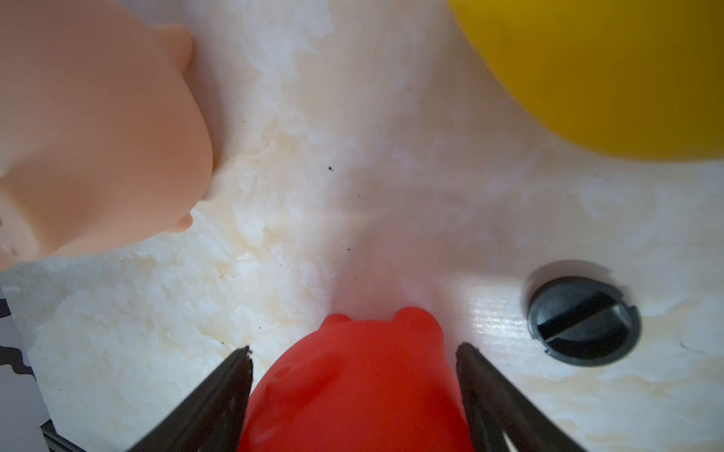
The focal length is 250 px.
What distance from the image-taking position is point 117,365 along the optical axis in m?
0.283

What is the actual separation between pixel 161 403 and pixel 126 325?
0.085m

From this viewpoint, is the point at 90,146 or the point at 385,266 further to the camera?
the point at 385,266

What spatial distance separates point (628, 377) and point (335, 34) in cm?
19.7

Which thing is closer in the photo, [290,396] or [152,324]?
[290,396]

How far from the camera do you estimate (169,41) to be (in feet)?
0.446

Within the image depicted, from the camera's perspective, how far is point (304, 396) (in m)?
0.090

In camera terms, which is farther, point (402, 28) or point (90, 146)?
point (402, 28)

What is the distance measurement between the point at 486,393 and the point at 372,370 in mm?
38

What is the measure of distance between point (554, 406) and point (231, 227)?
206 mm

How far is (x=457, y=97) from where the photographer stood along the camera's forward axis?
11.1cm

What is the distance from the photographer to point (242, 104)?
0.500 feet

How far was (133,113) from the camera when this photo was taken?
0.336 feet

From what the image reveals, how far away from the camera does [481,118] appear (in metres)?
0.110

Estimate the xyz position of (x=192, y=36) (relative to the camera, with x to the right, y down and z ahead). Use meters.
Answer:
(-0.098, -0.103, 0.155)

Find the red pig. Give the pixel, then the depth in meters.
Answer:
(353,394), 0.087 meters

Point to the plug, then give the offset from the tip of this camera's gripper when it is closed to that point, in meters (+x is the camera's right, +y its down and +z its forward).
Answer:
(583, 321), offset (0.097, -0.010, 0.012)

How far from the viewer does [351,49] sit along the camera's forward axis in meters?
0.123

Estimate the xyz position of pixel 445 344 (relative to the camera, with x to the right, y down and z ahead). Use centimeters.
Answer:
(5.0, 6.4, 13.7)
